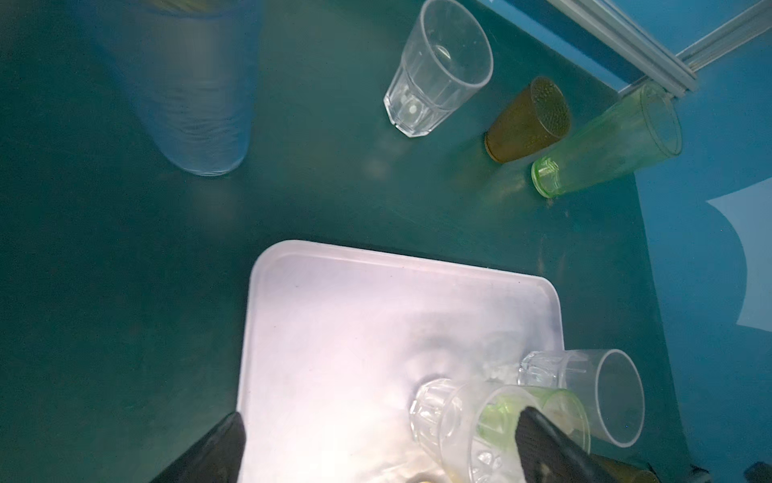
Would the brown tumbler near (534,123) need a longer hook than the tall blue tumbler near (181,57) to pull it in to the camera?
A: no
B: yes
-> B
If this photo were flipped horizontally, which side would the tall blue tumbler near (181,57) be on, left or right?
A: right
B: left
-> A
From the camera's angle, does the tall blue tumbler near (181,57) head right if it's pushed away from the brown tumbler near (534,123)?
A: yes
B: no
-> B
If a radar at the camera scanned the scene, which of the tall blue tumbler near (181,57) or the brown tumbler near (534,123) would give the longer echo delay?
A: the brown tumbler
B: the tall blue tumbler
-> A
